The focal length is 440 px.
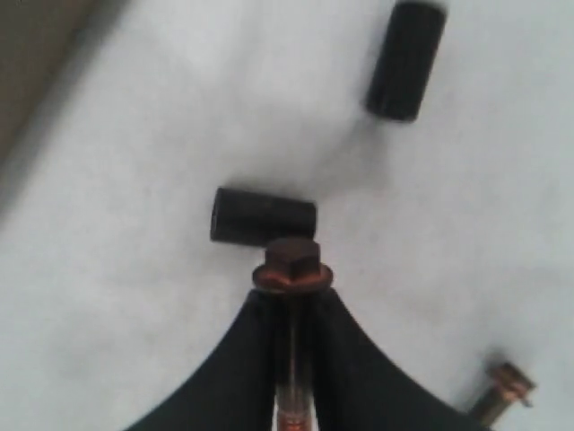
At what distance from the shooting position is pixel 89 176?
0.17 metres

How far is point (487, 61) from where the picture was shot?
0.657 ft

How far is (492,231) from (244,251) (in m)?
0.12

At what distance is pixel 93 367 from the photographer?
178mm

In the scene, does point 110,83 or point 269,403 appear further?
point 110,83

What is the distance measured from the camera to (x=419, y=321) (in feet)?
0.69

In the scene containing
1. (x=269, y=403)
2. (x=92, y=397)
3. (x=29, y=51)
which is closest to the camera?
(x=269, y=403)

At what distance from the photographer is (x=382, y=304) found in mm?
205

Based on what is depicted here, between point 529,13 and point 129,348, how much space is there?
225mm

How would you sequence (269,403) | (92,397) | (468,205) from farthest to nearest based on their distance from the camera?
1. (468,205)
2. (92,397)
3. (269,403)

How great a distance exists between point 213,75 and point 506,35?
0.13 metres

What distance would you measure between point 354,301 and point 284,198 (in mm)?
59

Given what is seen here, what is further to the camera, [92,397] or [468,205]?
[468,205]

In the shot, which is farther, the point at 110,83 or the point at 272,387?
the point at 110,83

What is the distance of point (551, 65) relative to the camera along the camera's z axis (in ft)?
0.68

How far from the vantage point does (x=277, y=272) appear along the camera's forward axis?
0.10 meters

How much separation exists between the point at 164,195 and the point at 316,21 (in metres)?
0.09

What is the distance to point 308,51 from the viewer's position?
18.1 cm

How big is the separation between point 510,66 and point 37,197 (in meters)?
0.21

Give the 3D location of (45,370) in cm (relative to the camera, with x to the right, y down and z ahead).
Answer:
(-9.4, 6.7, 17.3)

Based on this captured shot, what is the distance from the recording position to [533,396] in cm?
23.1

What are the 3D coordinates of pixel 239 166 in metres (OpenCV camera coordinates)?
(-0.020, -0.012, 0.182)

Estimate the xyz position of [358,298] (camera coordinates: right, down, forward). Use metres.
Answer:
(0.032, 0.047, 0.202)
